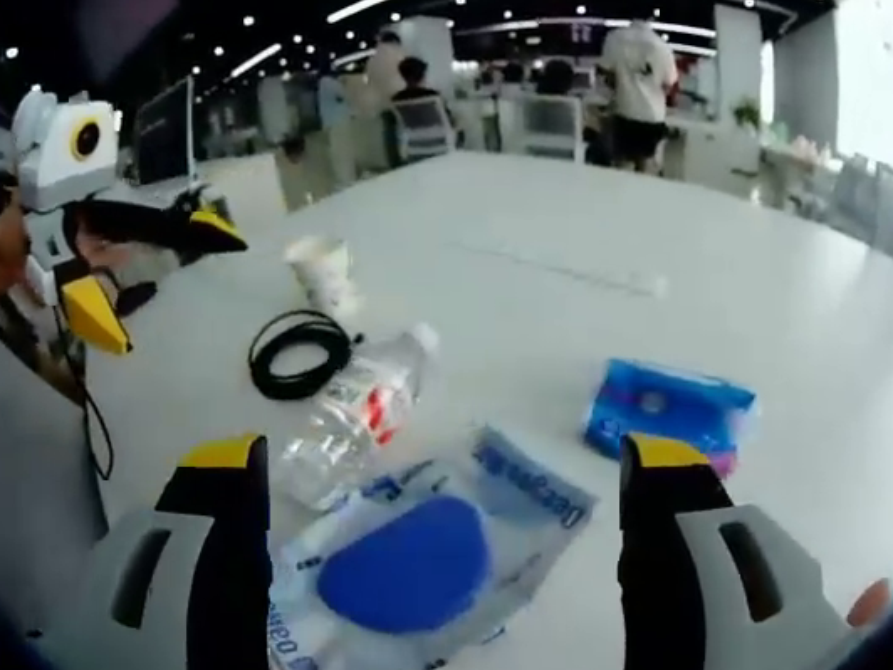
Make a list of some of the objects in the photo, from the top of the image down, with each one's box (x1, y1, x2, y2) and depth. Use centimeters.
computer monitor: [572, 67, 596, 92]; 251.9 cm
computer monitor: [133, 77, 196, 185]; 59.6 cm
white office chair: [393, 96, 457, 163]; 275.0 cm
white office chair: [519, 96, 586, 163]; 220.6 cm
white paper cup: [285, 237, 358, 317]; 36.1 cm
black cable coil: [248, 309, 363, 401]; 37.3 cm
clear plastic bottle: [279, 322, 438, 510]; 22.1 cm
blue tissue pack: [584, 359, 757, 475]; 19.9 cm

